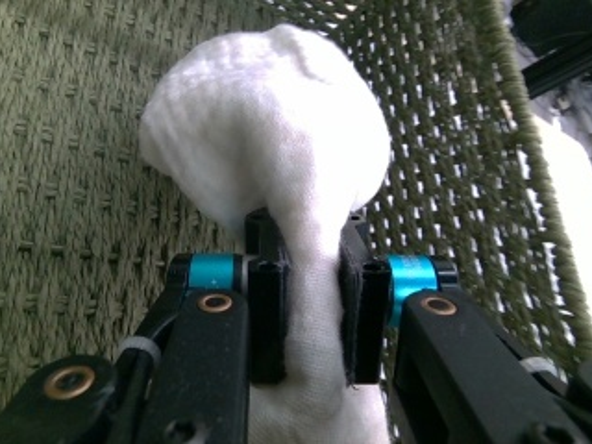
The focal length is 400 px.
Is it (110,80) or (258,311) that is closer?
(258,311)

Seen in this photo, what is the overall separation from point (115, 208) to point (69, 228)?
0.071 ft

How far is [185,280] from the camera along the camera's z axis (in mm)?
80

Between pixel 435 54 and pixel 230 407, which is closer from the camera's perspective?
pixel 230 407

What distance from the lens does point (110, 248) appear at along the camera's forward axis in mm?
167

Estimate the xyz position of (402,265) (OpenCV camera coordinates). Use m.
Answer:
(0.021, 0.009, 0.084)

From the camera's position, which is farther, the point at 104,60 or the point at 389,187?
the point at 389,187

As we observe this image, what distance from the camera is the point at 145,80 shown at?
0.20 m

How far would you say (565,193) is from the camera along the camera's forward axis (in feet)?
1.83

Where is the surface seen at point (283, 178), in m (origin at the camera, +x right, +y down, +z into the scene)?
(-0.003, -0.010, 0.094)

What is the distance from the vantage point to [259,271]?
8.0 cm

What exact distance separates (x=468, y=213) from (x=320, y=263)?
126mm

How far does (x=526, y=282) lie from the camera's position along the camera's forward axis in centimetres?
16.6

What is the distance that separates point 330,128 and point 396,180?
0.14 metres

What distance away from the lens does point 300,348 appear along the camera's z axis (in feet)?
0.28

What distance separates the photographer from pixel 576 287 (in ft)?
0.50

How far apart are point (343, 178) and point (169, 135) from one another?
0.168ft

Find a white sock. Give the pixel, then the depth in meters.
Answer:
[278, 139], 0.095 meters
